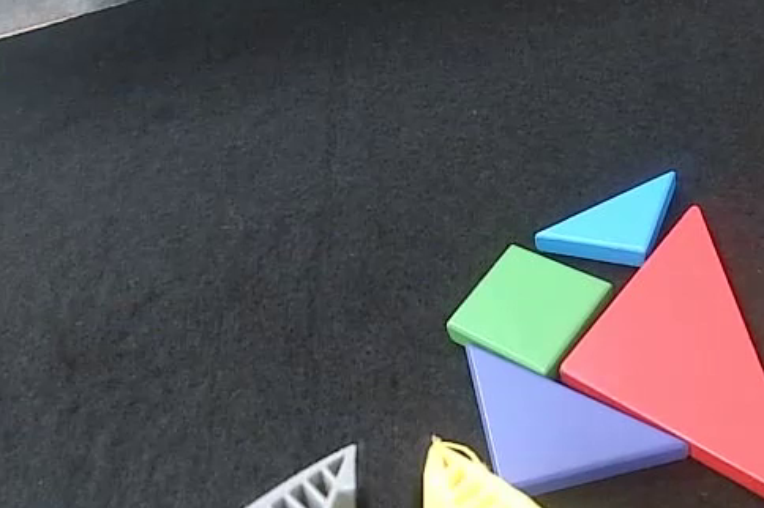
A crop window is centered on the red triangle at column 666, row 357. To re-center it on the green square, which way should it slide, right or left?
left
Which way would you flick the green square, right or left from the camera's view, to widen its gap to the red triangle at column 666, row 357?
left
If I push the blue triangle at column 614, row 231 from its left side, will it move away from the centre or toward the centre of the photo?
away from the centre
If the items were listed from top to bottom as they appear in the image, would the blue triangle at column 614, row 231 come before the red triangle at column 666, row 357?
yes
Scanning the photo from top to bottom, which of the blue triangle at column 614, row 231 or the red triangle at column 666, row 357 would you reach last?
the red triangle
